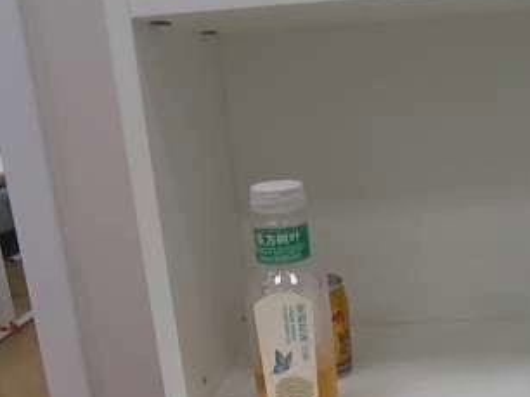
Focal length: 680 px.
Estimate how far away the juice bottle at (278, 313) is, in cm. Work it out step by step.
Real span ≈ 5.7 cm
Edges: (249, 317), (327, 309)
Span in pixels = √((327 - 249)² + (317 - 309)²) = 78 px
Depth = focal length · real span / span in pixels = 680 · 5.7 / 78 = 49.7 cm
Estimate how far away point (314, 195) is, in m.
0.741
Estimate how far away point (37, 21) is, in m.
0.708
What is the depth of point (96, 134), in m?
0.738
